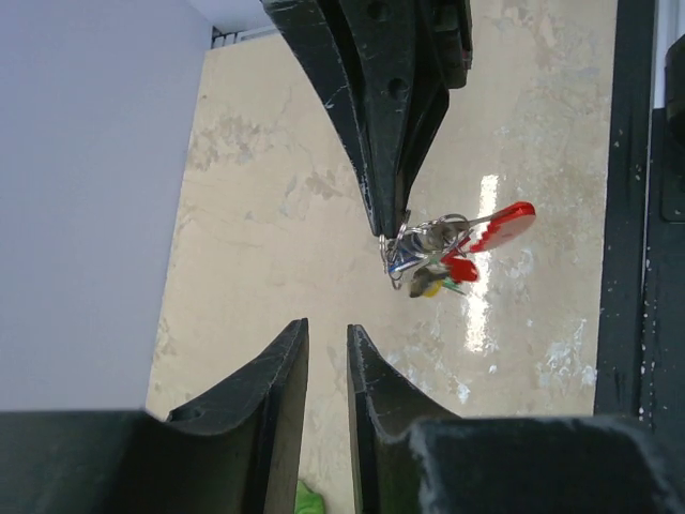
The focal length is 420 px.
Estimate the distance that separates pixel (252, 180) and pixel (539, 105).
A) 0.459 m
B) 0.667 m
A

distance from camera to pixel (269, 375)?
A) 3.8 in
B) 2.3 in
A

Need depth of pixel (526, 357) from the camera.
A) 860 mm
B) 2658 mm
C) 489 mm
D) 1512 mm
C

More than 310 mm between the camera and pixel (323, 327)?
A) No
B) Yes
B

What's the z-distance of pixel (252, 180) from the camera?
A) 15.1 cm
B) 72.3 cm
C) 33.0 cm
B

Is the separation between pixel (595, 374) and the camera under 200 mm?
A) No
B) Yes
A

